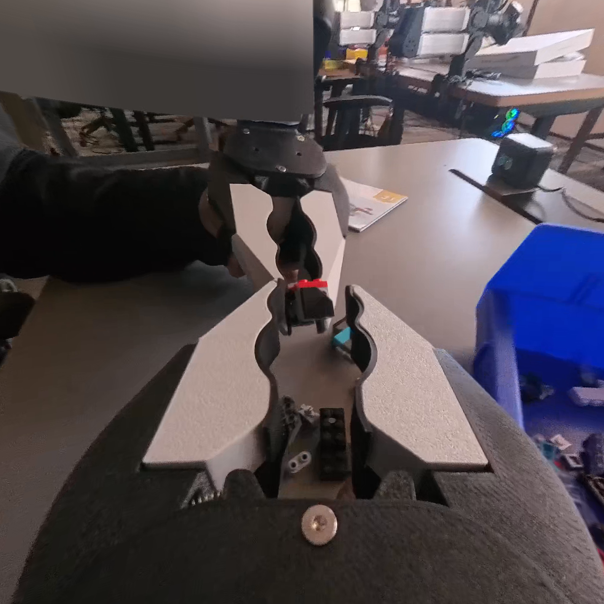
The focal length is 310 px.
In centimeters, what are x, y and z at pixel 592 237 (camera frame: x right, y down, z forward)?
(18.3, -4.0, 18.3)

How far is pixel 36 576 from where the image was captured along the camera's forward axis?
0.05 metres

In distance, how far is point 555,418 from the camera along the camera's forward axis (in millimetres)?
194

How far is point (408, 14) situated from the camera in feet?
3.20

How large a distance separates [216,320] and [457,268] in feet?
0.84

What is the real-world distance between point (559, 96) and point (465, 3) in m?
3.23

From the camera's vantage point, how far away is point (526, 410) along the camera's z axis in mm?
200

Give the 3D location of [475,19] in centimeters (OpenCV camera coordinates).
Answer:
(56.9, -91.6, 100.7)

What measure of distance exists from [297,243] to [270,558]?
0.21m

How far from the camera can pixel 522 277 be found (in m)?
0.21

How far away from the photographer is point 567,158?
2437 mm

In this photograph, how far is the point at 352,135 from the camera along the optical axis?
1.37 meters

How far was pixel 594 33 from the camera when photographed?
9.088 ft

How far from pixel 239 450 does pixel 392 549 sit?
35 mm

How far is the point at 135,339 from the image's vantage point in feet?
0.89

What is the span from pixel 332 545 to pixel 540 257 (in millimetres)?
232

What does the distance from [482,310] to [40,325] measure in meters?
0.37

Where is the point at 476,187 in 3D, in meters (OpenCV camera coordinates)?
(0.290, -0.188, 0.497)
